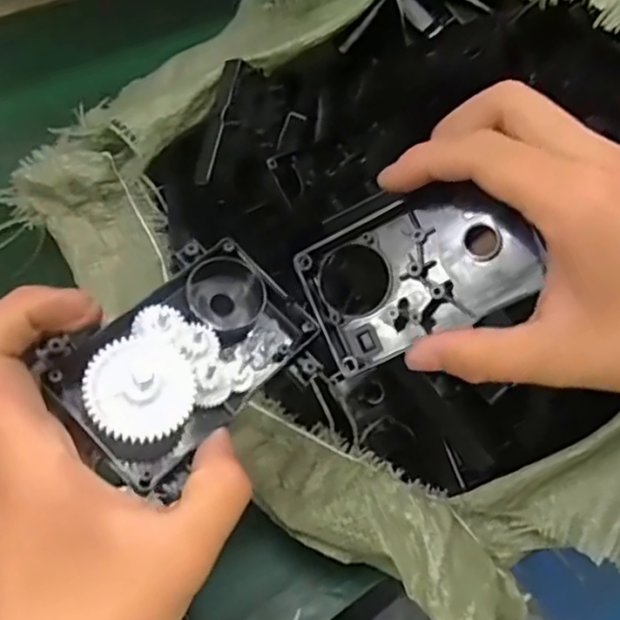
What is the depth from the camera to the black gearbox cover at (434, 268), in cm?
28.7
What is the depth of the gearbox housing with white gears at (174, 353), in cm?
27.2
